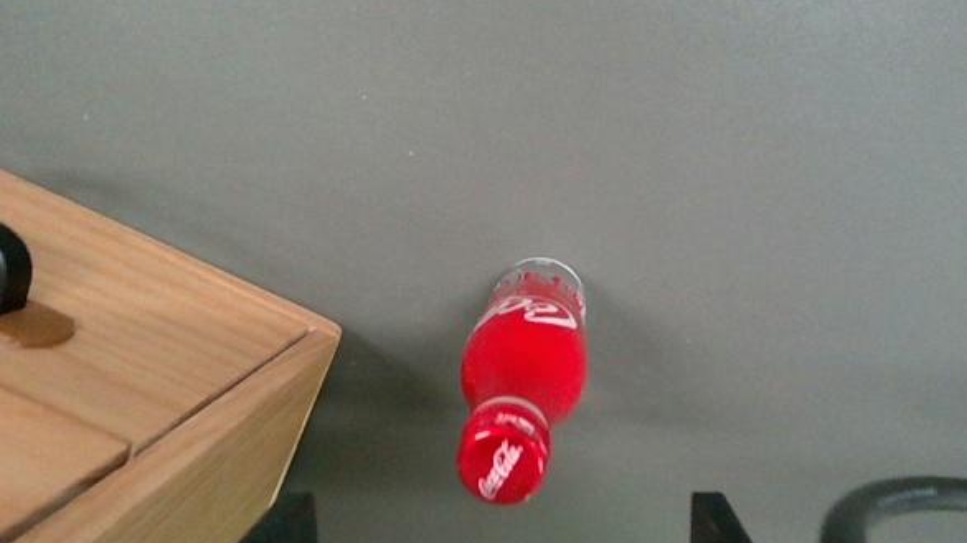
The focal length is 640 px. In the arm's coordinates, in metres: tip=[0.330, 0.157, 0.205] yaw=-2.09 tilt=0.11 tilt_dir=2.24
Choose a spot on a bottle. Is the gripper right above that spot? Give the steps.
Bottle: at (525, 347)
Spot straight below the gripper: (508, 438)
Error right in the picture ≈ 0.001 m
Error up in the picture ≈ 0.009 m
Picture right, in the arm's axes = (cos(yaw), sin(yaw)) = (cos(-2.09), sin(-2.09)) = (-0.496, -0.868)
Picture up, in the arm's axes = (-sin(yaw), cos(yaw)) = (0.868, -0.496)
Move = error right × picture right + error up × picture up = 0.001 × (-0.496, -0.868) + 0.009 × (0.868, -0.496) = (0.007, -0.005) m
Target = tip + move = (0.330, 0.157) + (0.007, -0.005) = (0.337, 0.152) m
Length of the move = √(0.007² + (-0.005)²) = 0.009 m
Lined up (within 0.02 m)? 0.009 < 0.02, so yes
